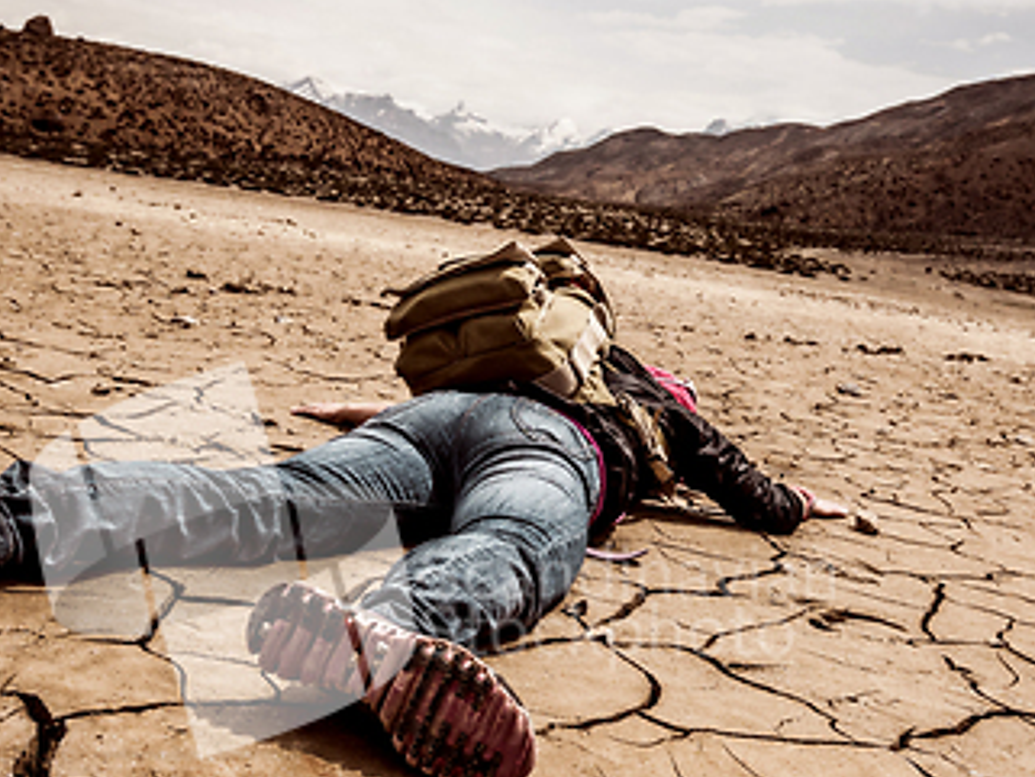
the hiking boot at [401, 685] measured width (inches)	3.7
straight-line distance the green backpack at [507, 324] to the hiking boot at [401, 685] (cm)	67.3
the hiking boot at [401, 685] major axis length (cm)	30.6
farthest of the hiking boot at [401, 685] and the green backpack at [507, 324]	green backpack
